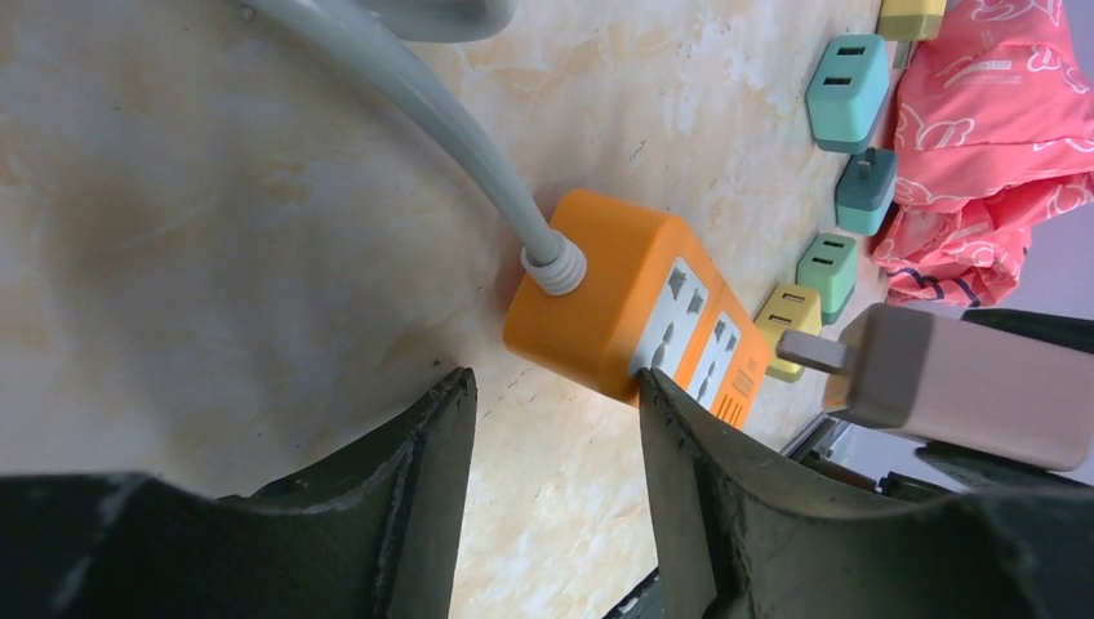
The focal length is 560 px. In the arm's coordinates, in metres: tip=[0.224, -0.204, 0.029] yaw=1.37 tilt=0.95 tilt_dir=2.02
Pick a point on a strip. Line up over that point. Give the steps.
Strip: pixel (619, 310)
Where the gripper would land: (555, 381)
Error right in the picture ~ 0.003 m
Error up in the picture ~ 0.024 m
Picture right, in the arm's axes = (cos(yaw), sin(yaw)) = (cos(1.37), sin(1.37)) = (0.199, 0.980)
Picture up, in the arm's axes = (-sin(yaw), cos(yaw)) = (-0.980, 0.199)
Move = error right * picture right + error up * picture up = 0.003 * (0.199, 0.980) + 0.024 * (-0.980, 0.199) = (-0.023, 0.008) m
Target = tip + move = (0.224, -0.204) + (-0.023, 0.008) = (0.201, -0.196) m
Length of the move = sqrt((-0.023)**2 + 0.008**2) = 0.024 m
Lined up before the move (within 0.02 m)? 0.024 >= 0.02, so no
